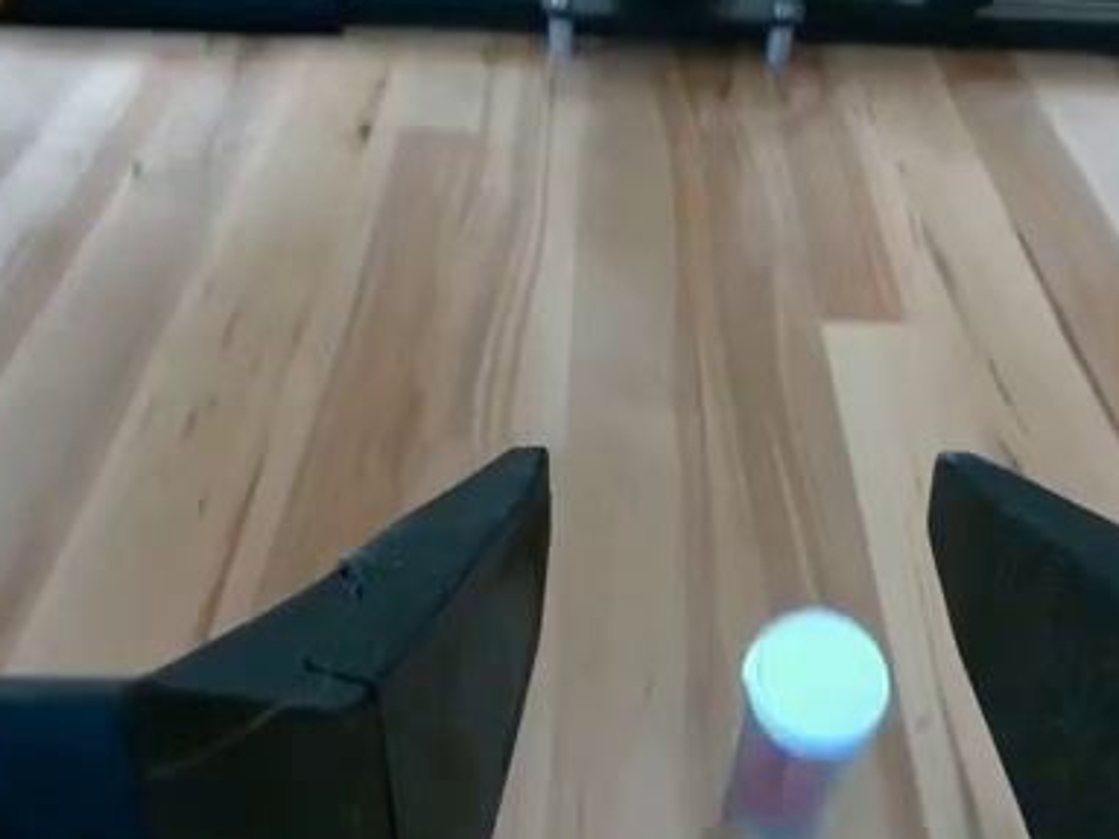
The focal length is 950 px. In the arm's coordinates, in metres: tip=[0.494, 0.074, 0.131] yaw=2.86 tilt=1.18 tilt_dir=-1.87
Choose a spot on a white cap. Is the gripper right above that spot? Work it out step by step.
White cap: at (810, 697)
Spot straight below the gripper: below the picture
Error right in the picture ≈ 0.019 m
Error up in the picture ≈ 0.016 m
Picture right, in the arm's axes = (cos(yaw), sin(yaw)) = (cos(2.86), sin(2.86)) = (-0.961, 0.278)
Picture up, in the arm's axes = (-sin(yaw), cos(yaw)) = (-0.278, -0.961)
Move = error right * picture right + error up * picture up = 0.019 * (-0.961, 0.278) + 0.016 * (-0.278, -0.961) = (-0.023, -0.010) m
Target = tip + move = (0.494, 0.074) + (-0.023, -0.010) = (0.471, 0.064) m
Distance to move = sqrt((-0.023)^2 + (-0.010)^2) = 0.025 m
Lined up (within 0.02 m)? 0.025 >= 0.02, so no
